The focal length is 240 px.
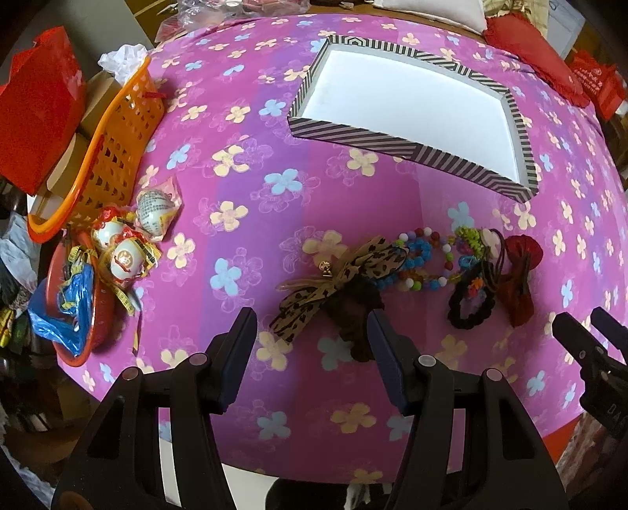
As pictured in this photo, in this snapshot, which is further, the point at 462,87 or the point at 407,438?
the point at 462,87

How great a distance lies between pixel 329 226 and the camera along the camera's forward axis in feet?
0.813

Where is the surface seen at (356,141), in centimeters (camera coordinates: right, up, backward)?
(5.1, 13.2, -25.0)

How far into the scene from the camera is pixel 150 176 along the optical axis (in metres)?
0.289

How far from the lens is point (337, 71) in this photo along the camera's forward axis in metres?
0.292

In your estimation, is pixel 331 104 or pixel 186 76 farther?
pixel 186 76

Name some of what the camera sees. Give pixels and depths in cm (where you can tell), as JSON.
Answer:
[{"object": "striped box", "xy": [353, 135], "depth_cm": 24.1}, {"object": "red bag", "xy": [39, 105]}, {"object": "coloured bead bracelet", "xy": [415, 265]}, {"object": "pink flowered cloth", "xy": [243, 165], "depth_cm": 27.0}, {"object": "red bow", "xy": [517, 283], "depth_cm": 19.8}, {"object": "black scrunchie", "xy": [471, 309], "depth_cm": 21.4}]

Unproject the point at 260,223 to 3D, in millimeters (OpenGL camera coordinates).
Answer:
(-54, 37, -256)

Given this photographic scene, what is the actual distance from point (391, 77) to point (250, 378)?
44.8 centimetres

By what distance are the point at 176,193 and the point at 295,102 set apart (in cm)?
18.1

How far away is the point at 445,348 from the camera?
0.689 feet

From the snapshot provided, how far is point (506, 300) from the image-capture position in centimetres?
19.9

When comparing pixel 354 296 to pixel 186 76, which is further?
pixel 186 76

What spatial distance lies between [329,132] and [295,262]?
0.150 m

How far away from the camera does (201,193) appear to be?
270 millimetres

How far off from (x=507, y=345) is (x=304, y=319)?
240 mm

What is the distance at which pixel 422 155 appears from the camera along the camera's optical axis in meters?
0.235

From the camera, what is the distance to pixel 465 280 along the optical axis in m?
0.211
